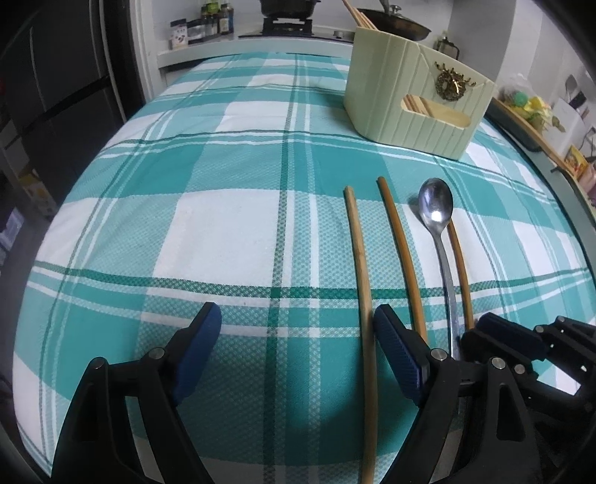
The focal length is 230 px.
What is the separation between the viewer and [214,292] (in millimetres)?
122

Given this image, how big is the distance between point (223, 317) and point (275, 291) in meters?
0.032

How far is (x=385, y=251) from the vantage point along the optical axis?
0.474 ft

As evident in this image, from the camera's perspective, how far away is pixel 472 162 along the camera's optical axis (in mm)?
239

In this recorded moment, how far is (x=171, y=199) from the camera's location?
15.9 cm

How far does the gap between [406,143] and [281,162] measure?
0.146 m

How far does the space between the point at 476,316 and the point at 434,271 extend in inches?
1.89

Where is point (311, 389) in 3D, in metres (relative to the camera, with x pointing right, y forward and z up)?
(0.007, 0.097, -0.070)

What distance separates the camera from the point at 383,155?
209 millimetres

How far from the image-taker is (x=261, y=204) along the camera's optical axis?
0.160m

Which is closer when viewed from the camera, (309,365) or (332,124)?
(309,365)

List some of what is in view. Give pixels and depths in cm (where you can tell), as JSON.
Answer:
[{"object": "dark fridge", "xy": [56, 93]}, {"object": "metal spoon", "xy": [435, 209], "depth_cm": 15.4}, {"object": "cream utensil holder", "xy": [414, 100], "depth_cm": 17.2}]

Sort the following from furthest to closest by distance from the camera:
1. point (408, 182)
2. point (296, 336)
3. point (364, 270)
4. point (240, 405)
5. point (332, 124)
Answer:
point (332, 124) → point (408, 182) → point (364, 270) → point (296, 336) → point (240, 405)

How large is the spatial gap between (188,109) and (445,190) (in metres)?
0.321

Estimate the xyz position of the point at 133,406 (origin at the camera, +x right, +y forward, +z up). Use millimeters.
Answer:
(-89, 78, -87)

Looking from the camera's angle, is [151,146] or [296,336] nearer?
[296,336]

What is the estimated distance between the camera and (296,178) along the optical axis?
17.7 centimetres

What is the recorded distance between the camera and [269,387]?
0.317 ft
